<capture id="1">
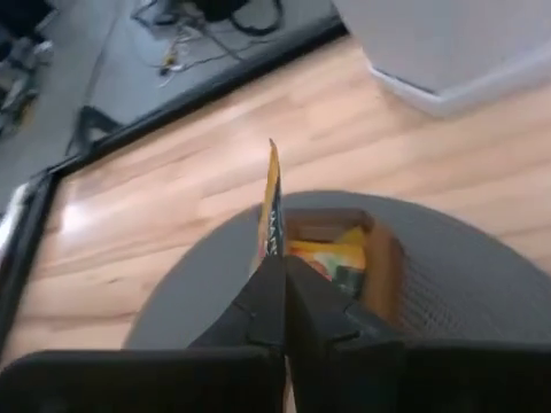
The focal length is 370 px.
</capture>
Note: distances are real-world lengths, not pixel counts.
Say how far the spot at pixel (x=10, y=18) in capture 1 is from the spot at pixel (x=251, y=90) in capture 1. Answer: Roughly 218.2 in
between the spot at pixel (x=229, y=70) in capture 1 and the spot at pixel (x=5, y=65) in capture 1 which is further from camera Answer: The spot at pixel (x=5, y=65) in capture 1
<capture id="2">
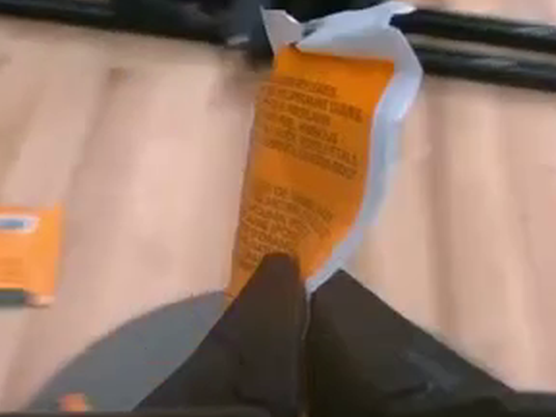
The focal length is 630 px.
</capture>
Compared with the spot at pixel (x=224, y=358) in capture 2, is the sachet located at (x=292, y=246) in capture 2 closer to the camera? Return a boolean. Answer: False
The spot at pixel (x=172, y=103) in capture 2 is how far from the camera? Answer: Roughly 20.4 in
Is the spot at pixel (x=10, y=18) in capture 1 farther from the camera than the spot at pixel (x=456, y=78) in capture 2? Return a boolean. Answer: True
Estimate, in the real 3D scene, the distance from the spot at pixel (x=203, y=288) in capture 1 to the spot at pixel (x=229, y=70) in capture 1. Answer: Roughly 9.8 in
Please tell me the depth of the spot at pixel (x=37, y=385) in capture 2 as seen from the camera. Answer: Roughly 14.8 in
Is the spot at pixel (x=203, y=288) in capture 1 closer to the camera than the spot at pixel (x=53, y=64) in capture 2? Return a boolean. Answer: True
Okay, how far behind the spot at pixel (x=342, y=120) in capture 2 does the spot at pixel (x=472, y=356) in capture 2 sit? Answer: Roughly 12.9 in
